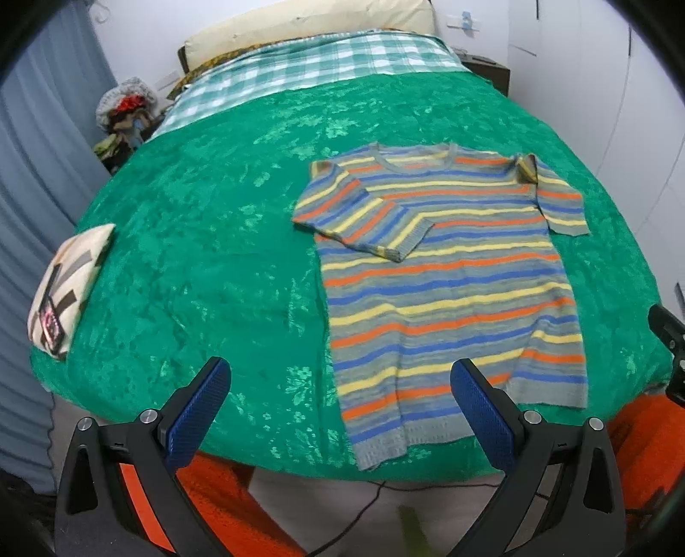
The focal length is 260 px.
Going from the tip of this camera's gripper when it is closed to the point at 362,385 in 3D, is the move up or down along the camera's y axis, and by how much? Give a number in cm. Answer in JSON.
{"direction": "down", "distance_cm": 7.9}

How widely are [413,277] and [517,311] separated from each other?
0.497 ft

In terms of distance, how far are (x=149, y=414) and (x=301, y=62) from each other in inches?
61.67

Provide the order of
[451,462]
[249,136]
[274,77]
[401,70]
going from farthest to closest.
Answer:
[274,77] > [401,70] > [249,136] > [451,462]

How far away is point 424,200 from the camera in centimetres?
40.8

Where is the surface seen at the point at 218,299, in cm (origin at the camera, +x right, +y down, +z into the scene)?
(-18.2, 2.5, 37.2)

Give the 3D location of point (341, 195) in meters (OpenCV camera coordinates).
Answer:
(0.006, -0.146, 0.425)

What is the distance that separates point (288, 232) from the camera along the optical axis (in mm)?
423

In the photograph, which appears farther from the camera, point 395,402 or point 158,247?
point 158,247

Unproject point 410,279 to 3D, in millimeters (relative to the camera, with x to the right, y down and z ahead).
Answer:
(94, -5, 336)

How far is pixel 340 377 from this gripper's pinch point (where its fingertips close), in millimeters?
171

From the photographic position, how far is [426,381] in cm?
26.7

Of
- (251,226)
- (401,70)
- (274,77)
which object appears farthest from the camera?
(274,77)

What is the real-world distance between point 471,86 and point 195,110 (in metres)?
1.367

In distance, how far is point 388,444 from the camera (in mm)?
234

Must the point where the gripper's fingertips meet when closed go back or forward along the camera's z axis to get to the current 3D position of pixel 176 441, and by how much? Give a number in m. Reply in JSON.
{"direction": "back", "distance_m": 0.068}

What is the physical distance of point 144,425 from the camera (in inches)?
2.38

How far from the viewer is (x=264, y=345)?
32.3cm

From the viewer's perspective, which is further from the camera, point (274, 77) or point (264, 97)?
point (274, 77)

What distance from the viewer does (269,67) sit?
105.9 centimetres

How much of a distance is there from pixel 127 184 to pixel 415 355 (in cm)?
112.8

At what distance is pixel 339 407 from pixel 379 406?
4.4 centimetres

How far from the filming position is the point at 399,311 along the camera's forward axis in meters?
0.316

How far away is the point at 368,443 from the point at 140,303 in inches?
17.99

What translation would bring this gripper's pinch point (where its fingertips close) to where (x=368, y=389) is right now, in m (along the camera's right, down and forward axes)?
(0.033, 0.083, 0.142)

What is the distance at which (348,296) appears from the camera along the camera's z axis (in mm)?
336

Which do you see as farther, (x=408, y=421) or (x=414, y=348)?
(x=414, y=348)
